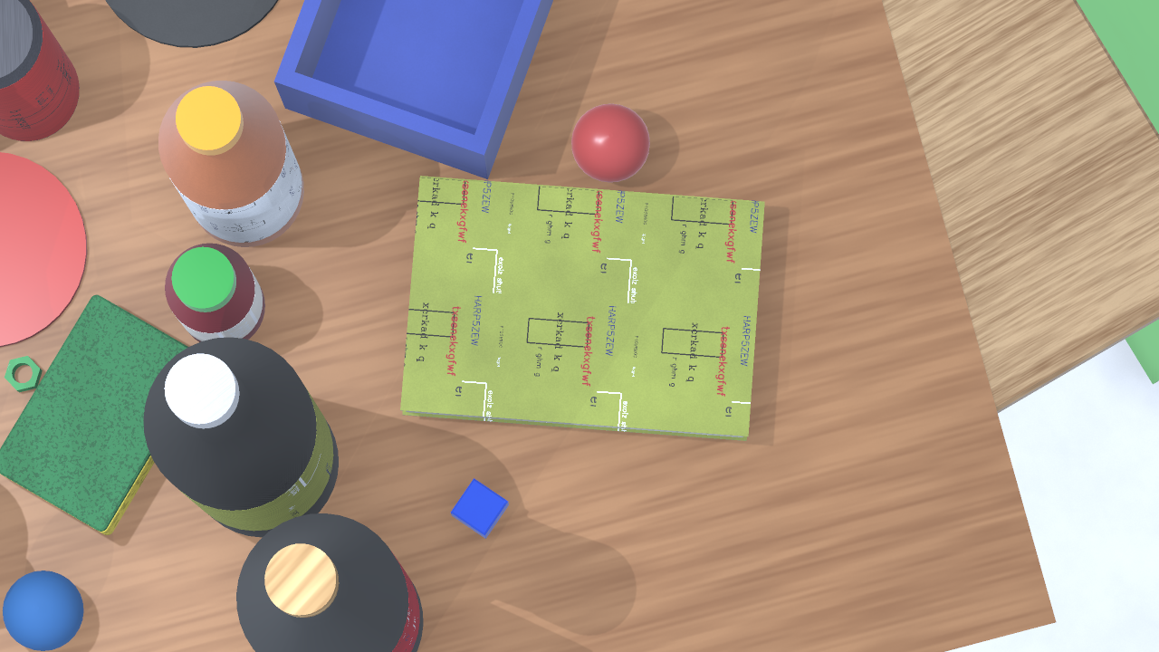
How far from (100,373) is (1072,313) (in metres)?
0.491

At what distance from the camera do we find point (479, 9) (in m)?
1.835

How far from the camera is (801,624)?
1.794 m

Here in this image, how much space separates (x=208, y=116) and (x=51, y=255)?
0.209m

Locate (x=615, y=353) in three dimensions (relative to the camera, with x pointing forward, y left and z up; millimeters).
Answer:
(1793, -18, -14)

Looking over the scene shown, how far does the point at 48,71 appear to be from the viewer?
1.736 m

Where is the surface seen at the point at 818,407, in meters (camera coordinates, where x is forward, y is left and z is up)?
(1.809, -0.121, -0.041)

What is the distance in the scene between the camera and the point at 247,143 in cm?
166.9

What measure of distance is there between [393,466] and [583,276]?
136 mm

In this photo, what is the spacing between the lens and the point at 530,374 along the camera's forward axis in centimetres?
179.1

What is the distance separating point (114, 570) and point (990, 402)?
450 millimetres

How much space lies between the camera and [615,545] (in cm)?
180.0

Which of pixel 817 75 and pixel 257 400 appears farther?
pixel 817 75

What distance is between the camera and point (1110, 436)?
8.068 ft

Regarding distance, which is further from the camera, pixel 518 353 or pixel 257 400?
pixel 518 353

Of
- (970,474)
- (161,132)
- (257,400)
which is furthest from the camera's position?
(970,474)

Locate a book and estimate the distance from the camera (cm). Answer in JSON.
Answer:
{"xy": [583, 308], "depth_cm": 179.6}

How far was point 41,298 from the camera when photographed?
181.4 cm
